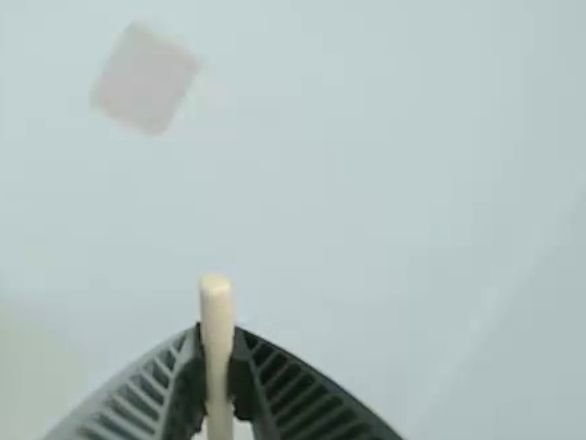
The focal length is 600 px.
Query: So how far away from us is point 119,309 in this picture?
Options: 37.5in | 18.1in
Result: 18.1in
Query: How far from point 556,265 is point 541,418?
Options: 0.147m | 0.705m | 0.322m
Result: 0.147m
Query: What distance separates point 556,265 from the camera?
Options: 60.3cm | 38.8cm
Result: 60.3cm
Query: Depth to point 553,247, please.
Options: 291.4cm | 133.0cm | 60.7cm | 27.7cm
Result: 60.7cm
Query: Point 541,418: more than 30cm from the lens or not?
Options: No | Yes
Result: Yes
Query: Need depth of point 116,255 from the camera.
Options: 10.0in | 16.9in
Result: 16.9in
